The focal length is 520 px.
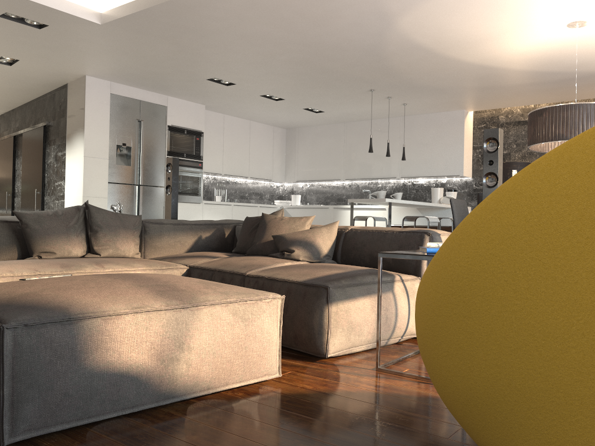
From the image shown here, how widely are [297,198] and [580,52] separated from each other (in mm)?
5918

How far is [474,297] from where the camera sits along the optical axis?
0.99 m

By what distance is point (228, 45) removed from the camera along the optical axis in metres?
5.43

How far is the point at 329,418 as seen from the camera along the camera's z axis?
185cm

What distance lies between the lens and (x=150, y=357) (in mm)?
1860

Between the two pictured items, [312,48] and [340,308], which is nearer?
[340,308]

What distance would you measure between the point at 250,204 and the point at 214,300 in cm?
711

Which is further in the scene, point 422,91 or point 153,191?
point 153,191

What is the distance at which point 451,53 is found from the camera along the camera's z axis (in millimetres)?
5299

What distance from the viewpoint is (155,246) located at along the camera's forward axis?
13.8 ft

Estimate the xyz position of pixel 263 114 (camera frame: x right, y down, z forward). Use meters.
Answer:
(-0.56, -1.83, 8.83)

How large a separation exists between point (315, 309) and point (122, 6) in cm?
365

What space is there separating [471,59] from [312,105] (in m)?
3.08

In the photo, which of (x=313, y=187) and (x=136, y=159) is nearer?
(x=136, y=159)

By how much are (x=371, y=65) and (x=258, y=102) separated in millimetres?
2591

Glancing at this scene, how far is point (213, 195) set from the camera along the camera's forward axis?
30.4 ft

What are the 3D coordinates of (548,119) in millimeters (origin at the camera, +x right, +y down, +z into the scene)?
(2094, -868, 4151)

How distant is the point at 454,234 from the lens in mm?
1027

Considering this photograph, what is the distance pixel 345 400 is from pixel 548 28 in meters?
4.02

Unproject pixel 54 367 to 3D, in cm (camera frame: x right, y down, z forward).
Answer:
(-74, 44, 168)

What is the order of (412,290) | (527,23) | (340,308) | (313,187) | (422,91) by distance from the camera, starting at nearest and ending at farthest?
1. (340,308)
2. (412,290)
3. (527,23)
4. (422,91)
5. (313,187)

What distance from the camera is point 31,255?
354 cm

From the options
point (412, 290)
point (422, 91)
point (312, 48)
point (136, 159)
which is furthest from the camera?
point (136, 159)
